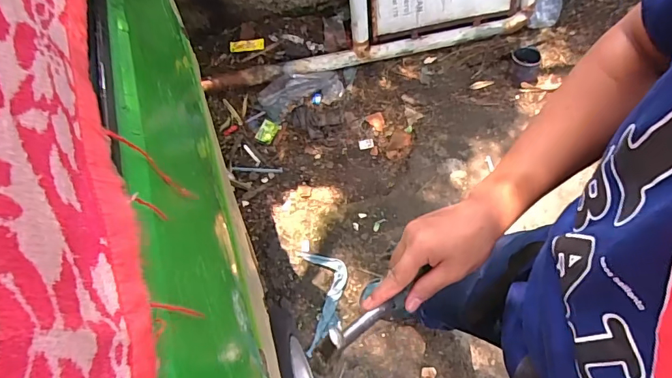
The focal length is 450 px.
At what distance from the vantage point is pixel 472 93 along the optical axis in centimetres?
153.1

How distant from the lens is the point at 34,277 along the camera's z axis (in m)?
0.259

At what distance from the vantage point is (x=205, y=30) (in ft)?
5.382

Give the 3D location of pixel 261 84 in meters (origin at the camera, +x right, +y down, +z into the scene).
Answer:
(-0.254, -0.356, 1.528)

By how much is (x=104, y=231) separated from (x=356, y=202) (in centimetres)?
107.7

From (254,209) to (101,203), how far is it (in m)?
1.062

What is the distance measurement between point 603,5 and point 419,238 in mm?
1697

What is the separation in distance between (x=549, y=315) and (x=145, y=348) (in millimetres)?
303

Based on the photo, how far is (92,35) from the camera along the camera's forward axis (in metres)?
0.450

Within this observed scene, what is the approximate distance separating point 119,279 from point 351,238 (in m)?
1.026

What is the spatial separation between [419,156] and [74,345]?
1.269m

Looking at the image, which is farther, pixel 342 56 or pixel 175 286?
pixel 342 56

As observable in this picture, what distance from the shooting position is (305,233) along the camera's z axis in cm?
135.5

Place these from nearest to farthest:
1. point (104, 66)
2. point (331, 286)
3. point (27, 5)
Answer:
1. point (27, 5)
2. point (104, 66)
3. point (331, 286)

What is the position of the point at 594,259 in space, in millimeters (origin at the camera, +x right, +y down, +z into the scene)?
(163, 45, 279)

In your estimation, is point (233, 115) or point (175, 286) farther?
point (233, 115)

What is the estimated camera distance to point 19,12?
34.9cm

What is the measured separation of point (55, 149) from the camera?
13.14 inches

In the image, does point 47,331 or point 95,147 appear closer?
point 47,331

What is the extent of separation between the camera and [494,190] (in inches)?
16.97

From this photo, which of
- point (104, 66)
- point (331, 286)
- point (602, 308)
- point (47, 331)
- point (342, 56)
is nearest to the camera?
point (47, 331)

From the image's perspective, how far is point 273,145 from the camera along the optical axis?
1.518 m

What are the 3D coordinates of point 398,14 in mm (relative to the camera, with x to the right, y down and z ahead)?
(214, -593, 1511)
